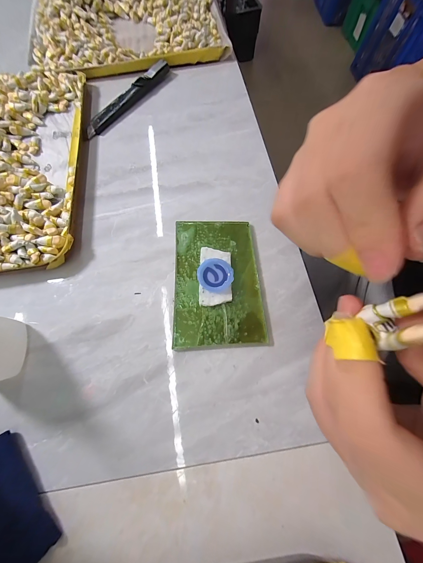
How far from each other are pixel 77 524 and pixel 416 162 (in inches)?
10.33

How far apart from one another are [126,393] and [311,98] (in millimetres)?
1871

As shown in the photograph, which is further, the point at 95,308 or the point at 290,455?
the point at 95,308

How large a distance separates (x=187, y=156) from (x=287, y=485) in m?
0.273

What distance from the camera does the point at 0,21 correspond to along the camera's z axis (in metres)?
0.349

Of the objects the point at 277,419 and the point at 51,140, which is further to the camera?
the point at 51,140

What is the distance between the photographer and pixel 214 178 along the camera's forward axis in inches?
8.39

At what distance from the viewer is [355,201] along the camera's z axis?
0.081 meters

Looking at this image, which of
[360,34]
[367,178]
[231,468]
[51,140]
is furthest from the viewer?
[360,34]

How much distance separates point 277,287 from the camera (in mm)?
182

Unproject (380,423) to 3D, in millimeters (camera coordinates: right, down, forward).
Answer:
(57, 48, 80)

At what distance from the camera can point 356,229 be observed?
8.5 centimetres

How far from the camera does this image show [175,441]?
15.0 cm

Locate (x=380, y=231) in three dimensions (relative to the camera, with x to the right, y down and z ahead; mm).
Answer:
(59, -18, 80)

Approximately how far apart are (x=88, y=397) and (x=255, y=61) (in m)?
1.760

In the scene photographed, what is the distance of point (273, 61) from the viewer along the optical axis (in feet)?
4.117

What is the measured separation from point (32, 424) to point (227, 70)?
0.394 meters

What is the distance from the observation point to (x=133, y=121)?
0.234 m

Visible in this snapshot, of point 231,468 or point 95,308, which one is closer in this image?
point 231,468

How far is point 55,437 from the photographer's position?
14.8 centimetres

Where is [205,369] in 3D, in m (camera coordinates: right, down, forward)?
(-0.005, 0.062, 0.162)

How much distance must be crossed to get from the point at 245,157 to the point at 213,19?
0.217 metres

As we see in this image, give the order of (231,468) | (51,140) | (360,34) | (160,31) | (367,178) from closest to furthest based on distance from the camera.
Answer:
(367,178), (231,468), (51,140), (160,31), (360,34)
